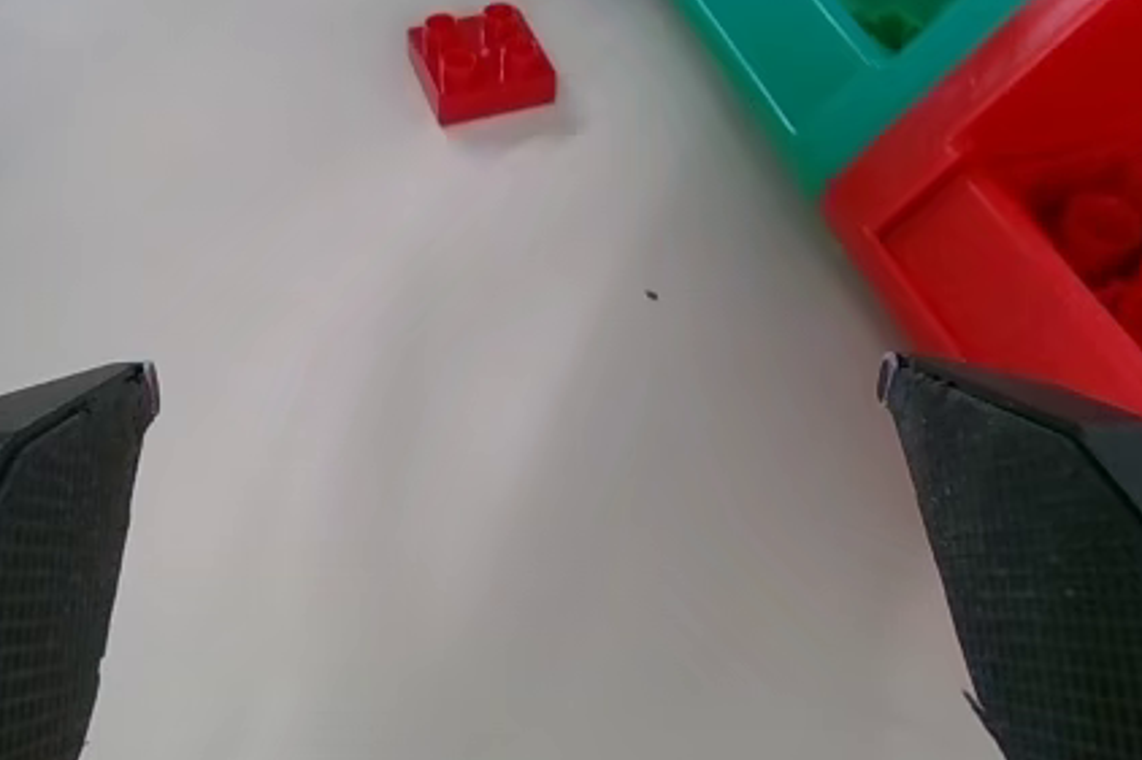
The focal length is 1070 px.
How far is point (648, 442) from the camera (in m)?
0.22
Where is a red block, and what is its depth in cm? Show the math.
Pixel: (480, 66)
Endpoints: (420, 75), (542, 49)
Size in pixels = √((542 - 420)² + (75 - 49)²) = 125 px
Real size ≈ 3.2 cm
Distance from the camera = focal length · real size / size in pixels = 1070 · 3.2 / 125 = 27.4 cm
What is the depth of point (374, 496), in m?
0.21
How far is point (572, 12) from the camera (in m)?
0.31
